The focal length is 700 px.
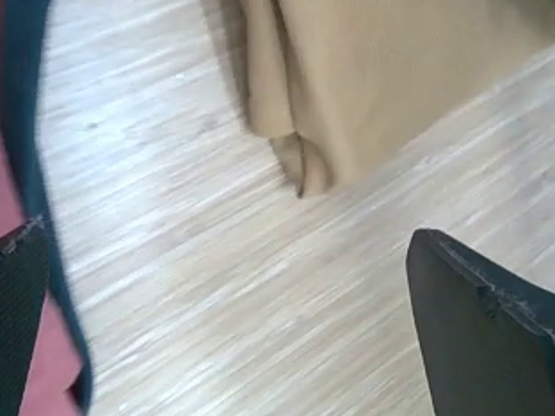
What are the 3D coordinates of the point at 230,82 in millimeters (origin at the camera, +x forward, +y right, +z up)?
(287, -20, 52)

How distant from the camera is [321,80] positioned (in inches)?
10.91

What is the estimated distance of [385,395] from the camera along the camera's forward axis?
0.404 metres

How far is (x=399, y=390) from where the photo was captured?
1.347ft

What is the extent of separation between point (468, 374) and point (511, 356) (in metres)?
0.018

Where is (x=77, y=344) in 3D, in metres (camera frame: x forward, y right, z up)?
(0.265, -0.076, -0.051)

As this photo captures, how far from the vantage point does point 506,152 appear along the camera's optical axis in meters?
0.413

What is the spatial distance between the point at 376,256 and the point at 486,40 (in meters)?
0.122

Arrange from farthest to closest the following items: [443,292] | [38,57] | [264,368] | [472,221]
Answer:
1. [472,221]
2. [264,368]
3. [38,57]
4. [443,292]

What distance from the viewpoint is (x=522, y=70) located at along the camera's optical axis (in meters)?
0.403

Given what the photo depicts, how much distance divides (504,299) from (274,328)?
242 millimetres

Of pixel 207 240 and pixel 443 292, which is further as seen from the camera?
pixel 207 240

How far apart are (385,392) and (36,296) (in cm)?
29.9

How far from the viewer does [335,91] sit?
28.4 cm

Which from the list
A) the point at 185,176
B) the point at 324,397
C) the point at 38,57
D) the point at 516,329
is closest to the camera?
the point at 516,329

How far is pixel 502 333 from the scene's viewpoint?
0.100 meters

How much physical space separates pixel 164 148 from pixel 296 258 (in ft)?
0.303

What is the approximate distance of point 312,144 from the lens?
300 mm

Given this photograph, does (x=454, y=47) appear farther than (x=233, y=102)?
Yes

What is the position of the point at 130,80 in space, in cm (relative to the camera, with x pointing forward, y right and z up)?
(26.0, -5.6, 4.8)

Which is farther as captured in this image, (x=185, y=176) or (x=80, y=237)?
(x=185, y=176)

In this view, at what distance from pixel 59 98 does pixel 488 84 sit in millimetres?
201

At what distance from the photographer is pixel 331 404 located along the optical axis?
0.378 metres
